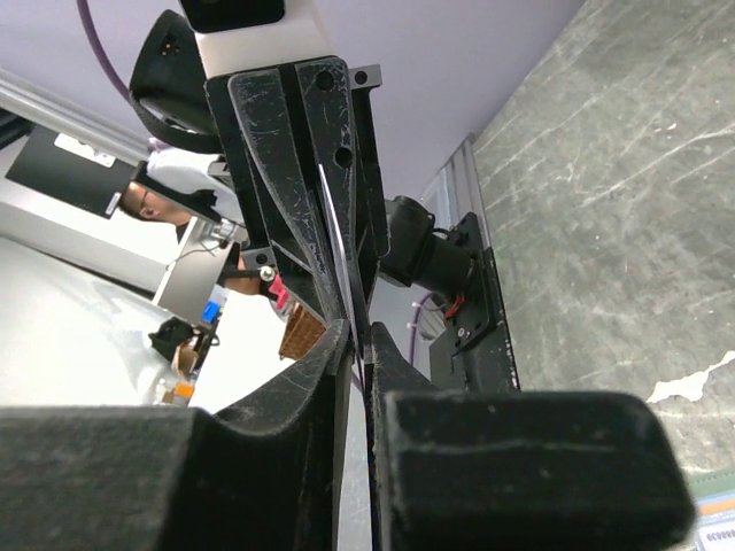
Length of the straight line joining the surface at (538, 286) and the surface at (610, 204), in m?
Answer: 0.096
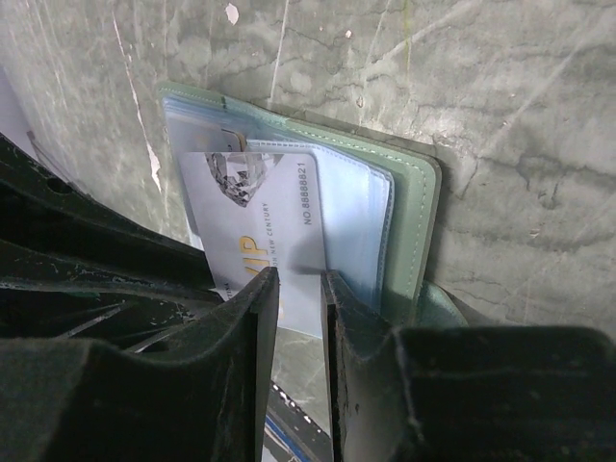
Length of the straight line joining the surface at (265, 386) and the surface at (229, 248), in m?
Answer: 0.064
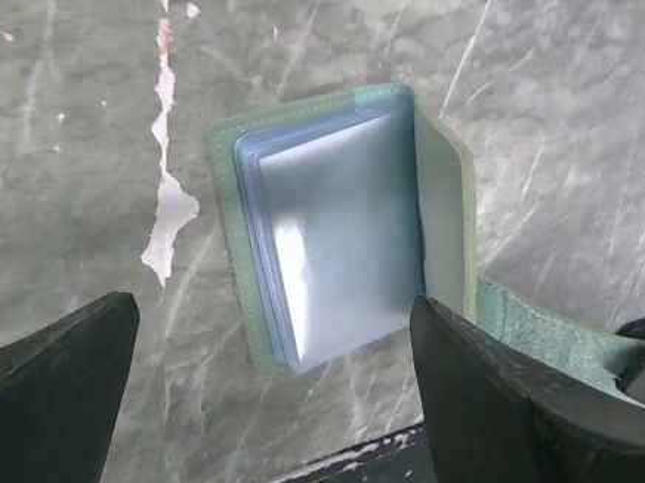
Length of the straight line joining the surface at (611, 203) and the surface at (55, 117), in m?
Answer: 0.313
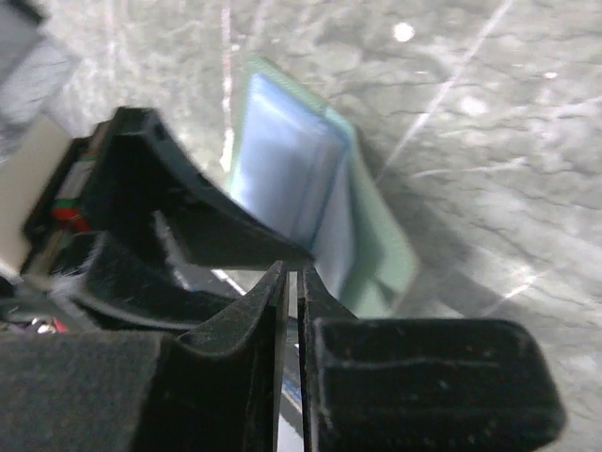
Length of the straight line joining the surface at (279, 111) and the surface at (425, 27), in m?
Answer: 0.092
